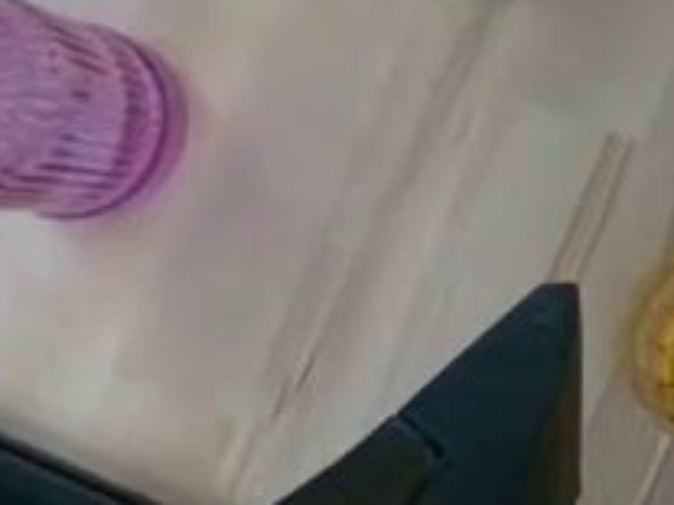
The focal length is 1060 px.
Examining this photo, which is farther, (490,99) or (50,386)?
(50,386)

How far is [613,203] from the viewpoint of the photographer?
13.70 inches

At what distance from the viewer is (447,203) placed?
361 mm

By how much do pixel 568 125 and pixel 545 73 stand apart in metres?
0.020

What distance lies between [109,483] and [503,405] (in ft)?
1.076

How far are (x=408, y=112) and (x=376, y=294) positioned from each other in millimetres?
63

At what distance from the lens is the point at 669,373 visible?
0.863 feet

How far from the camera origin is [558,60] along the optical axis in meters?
0.352

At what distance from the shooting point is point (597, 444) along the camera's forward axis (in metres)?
0.350

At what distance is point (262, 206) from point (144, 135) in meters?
0.045

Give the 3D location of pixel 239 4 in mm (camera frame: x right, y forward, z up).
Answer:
(-33, 377, 86)

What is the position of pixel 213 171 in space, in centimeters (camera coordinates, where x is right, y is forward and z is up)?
(-4.0, 37.9, 2.9)

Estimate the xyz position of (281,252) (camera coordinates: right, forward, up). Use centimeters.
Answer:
(-1.7, 37.4, 0.1)

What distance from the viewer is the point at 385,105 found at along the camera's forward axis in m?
0.366

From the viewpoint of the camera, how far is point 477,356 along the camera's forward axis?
0.286 ft

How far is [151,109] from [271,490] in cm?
13.2

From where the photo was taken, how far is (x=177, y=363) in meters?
0.382

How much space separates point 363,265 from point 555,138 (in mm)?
78

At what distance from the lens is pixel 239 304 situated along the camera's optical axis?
1.238 ft
